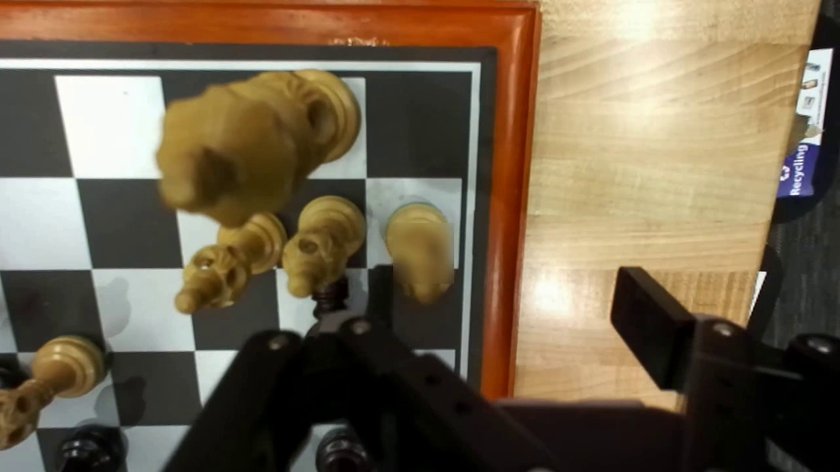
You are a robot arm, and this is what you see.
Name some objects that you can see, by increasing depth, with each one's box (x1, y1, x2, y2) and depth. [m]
beige chess piece: [157, 70, 360, 227], 0.087 m
beige chess piece: [175, 213, 287, 314], 0.157 m
beige chess piece: [282, 196, 366, 298], 0.185 m
wooden framed chessboard: [0, 0, 540, 469], 0.193 m
black chess piece: [312, 275, 349, 321], 0.199 m
beige chess piece: [0, 336, 106, 450], 0.208 m

